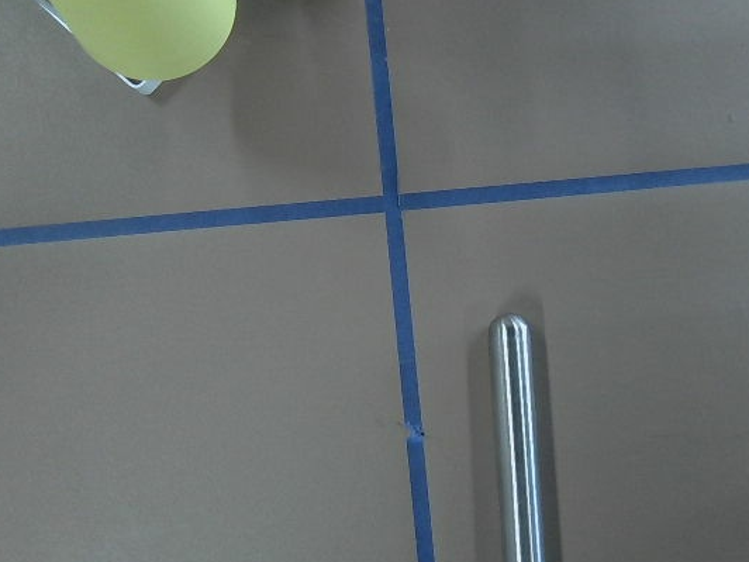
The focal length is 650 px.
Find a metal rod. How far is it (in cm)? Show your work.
Position in the image: (508, 333)
Edge pixels: (500, 472), (538, 469)
Span in pixels = √((538 - 500)² + (472 - 469)²) = 38 px
Real span ≈ 2.2 cm
Distance from the camera = focal length · real span / span in pixels = 650 · 2.2 / 38 = 37.6 cm
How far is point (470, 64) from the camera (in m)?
0.384
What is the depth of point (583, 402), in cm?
38.9
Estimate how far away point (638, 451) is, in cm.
39.1
